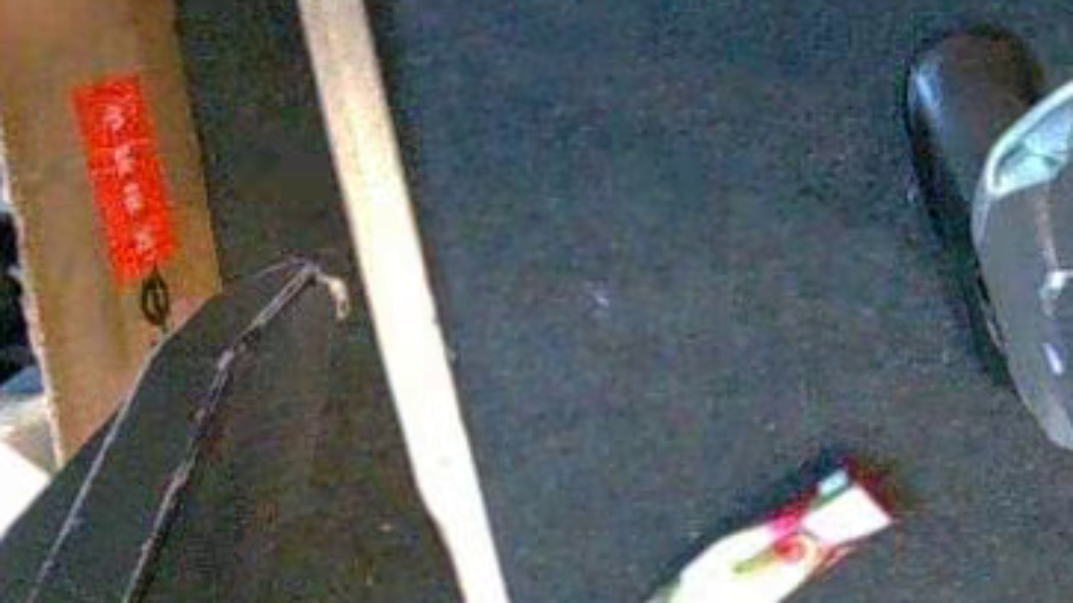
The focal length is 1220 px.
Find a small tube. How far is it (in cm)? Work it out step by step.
Location: (761, 566)
Edge pixels: (730, 531), (784, 602)
Apparent size = √((784 - 730)² + (602 - 531)²) = 89 px
True size ≈ 4.4 cm
Depth = focal length × true size / apparent size = 1220 × 4.4 / 89 = 60.3 cm
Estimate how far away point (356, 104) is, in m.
0.65
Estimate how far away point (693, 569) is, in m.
0.65
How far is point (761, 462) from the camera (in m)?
0.65
